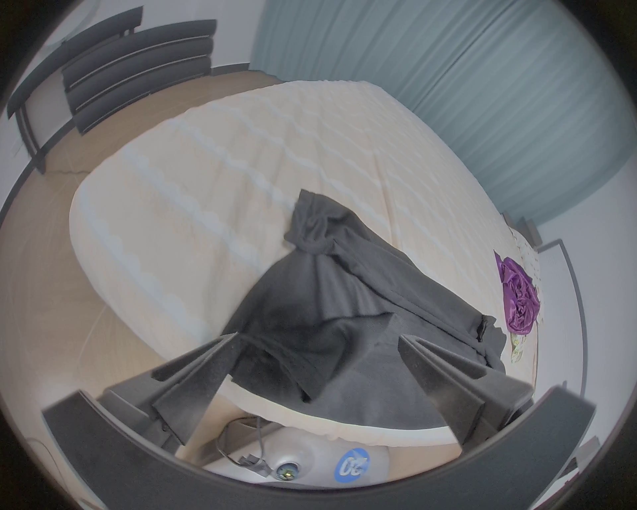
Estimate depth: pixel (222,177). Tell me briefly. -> 164 mm or so.
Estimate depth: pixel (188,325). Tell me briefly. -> 107 mm, roughly.
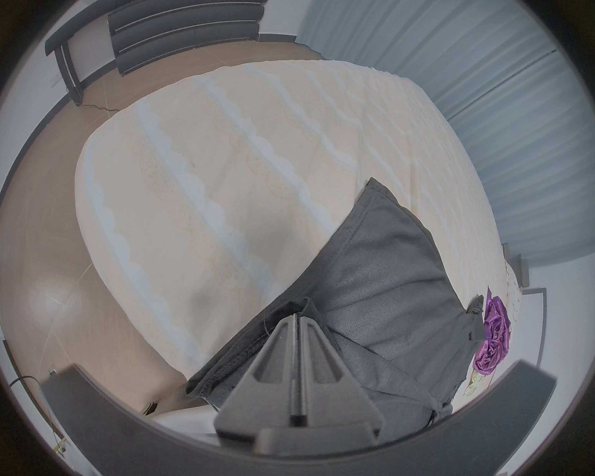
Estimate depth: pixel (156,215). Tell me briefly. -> 98 mm or so.
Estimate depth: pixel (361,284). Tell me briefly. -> 137 mm, roughly.
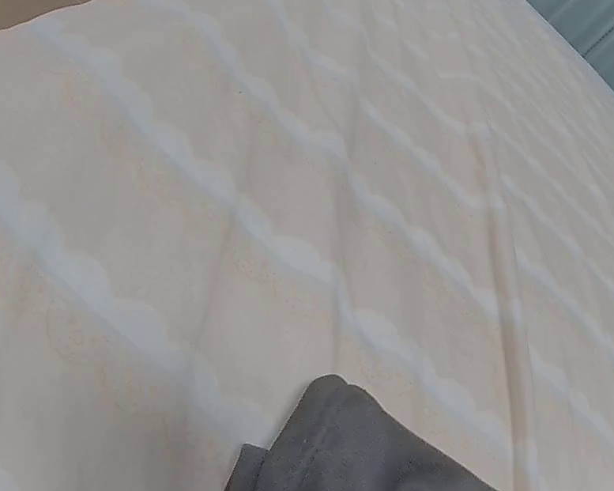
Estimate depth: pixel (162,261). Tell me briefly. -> 173 mm or so.
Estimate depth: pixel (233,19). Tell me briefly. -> 282 mm, roughly.
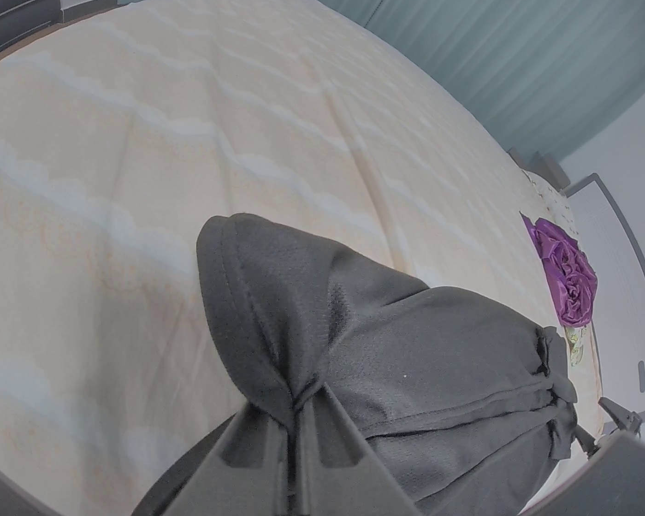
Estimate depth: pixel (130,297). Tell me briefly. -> 76 mm or so.
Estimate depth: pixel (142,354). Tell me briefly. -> 70 mm, roughly.
